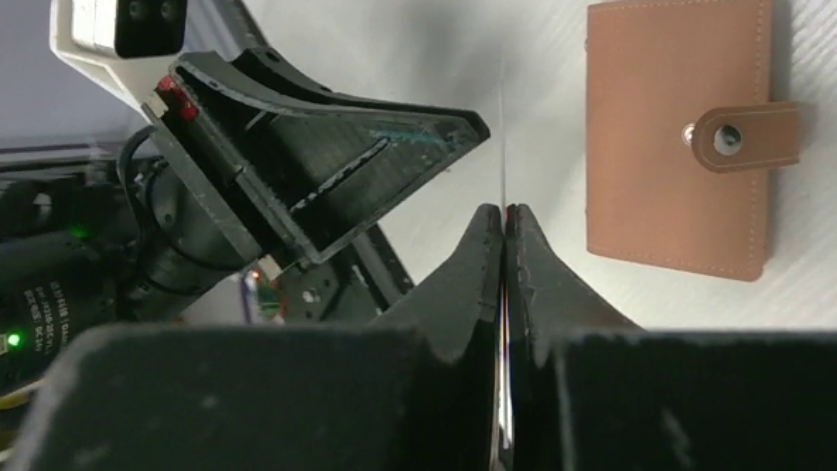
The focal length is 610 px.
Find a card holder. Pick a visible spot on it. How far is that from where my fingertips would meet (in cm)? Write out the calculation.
Where the fingertips would meet: at (503, 215), depth ~ 15.0 cm
Card holder: at (682, 44), depth ~ 22.7 cm
Ahead = object depth - fingertip depth = 22.7 - 15.0 = 7.7 cm
Right of the fingertips ~ 6.6 cm
Down from the fingertips ~ -5.5 cm
Distance = sqrt(ahead**2 + right**2 + down**2) = sqrt(7.7**2 + 6.6**2 + (-5.5)**2) = 11.5 cm
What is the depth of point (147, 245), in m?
0.262
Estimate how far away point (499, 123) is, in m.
0.315
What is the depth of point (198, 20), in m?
0.549
